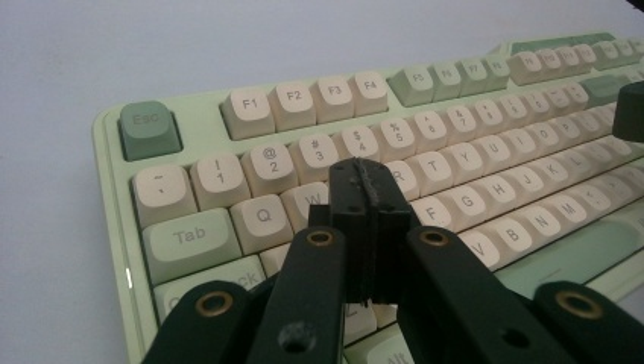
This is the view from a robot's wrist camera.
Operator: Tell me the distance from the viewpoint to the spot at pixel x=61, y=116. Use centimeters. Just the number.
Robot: 15.3
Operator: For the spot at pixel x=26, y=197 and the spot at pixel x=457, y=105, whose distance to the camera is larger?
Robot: spot at pixel x=457, y=105
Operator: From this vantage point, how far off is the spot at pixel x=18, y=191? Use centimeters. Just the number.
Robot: 13.0
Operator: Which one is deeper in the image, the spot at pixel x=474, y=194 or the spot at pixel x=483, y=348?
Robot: spot at pixel x=474, y=194
